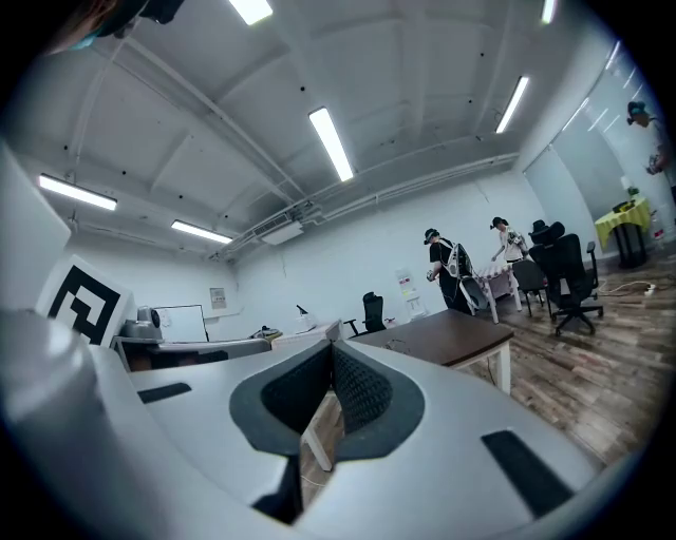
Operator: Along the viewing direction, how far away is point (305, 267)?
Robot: The z-distance from the camera to point (305, 267) is 11.9 ft.
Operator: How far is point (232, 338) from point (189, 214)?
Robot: Measured in 3D, the distance from point (232, 338) to point (189, 214) is 10.2 ft.
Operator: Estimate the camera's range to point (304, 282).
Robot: Point (304, 282) has a depth from the camera of 11.7 ft.
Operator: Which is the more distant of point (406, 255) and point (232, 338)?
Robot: Of point (406, 255) and point (232, 338), the one with the larger depth is point (232, 338).
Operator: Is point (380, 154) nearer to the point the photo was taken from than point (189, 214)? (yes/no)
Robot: No
